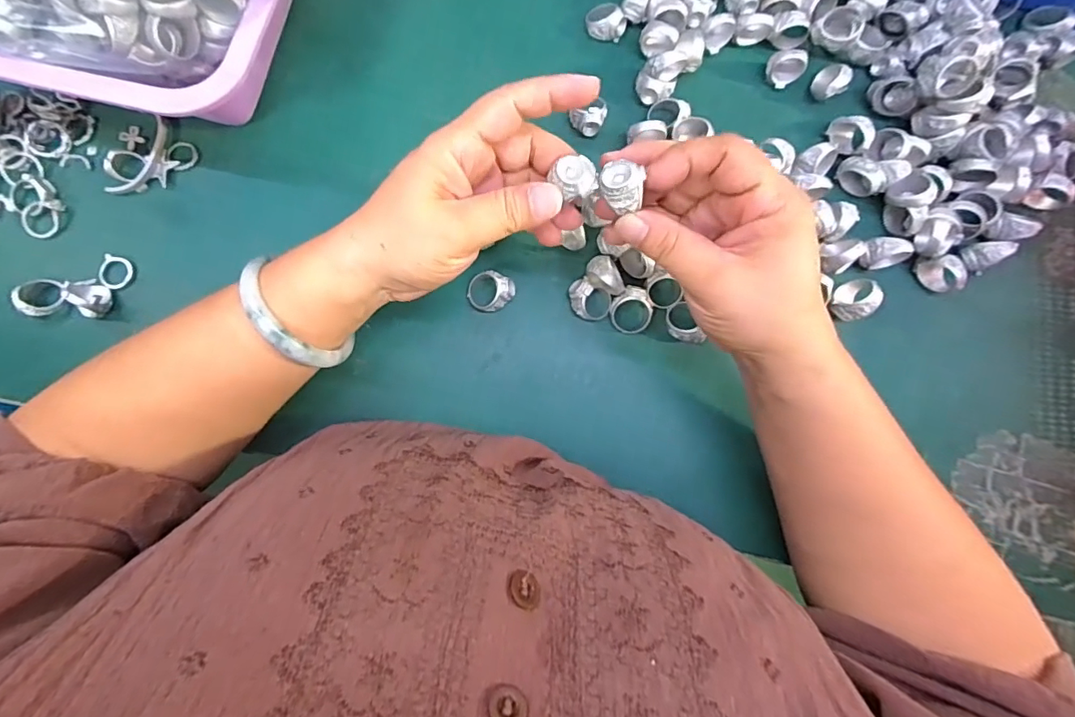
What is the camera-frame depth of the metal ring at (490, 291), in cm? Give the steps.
Edges: (466, 291), (516, 291)
Real size across the view ~ 3.1 cm
Size in pixels = 516 - 466 = 50 px
Focal length ~ 510 px
Distance = focal length * real size / size in pixels = 510 * 3.1 / 50 = 31.6 cm
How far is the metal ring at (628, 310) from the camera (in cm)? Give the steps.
Edges: (630, 285), (630, 335)
Real size across the view ~ 3.1 cm
Size in pixels = 335 - 285 = 50 px
Distance = focal length * real size / size in pixels = 510 * 3.1 / 50 = 31.6 cm
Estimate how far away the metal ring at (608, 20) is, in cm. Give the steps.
Edges: (584, 22), (627, 22)
Real size across the view ~ 3.0 cm
Size in pixels = 627 - 584 = 43 px
Distance = focal length * real size / size in pixels = 510 * 3.0 / 43 = 35.6 cm
